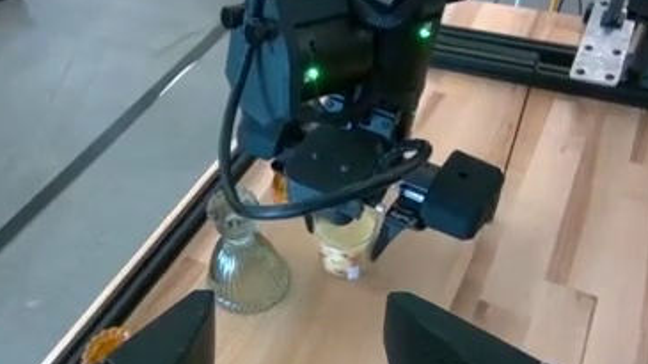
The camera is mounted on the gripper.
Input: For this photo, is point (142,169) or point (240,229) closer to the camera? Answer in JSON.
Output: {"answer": "point (240,229)"}
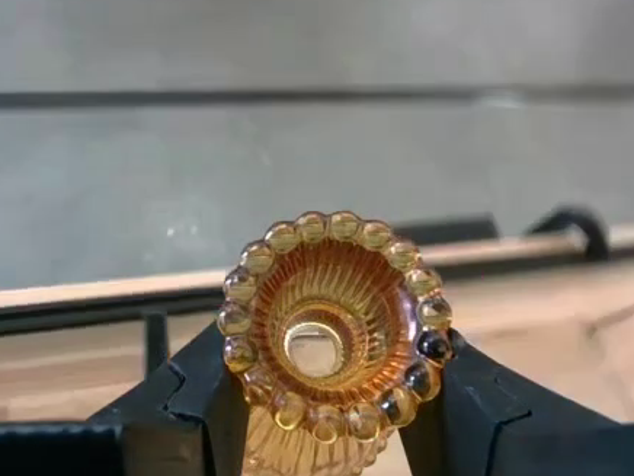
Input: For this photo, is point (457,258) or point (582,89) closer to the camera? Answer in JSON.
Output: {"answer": "point (457,258)"}
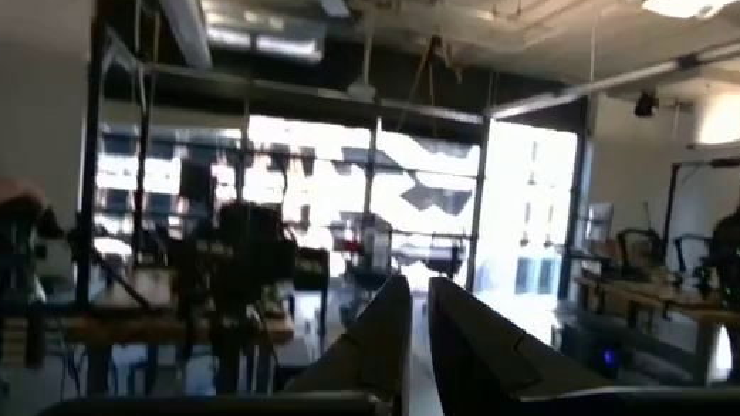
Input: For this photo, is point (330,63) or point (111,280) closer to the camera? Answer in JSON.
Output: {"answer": "point (111,280)"}
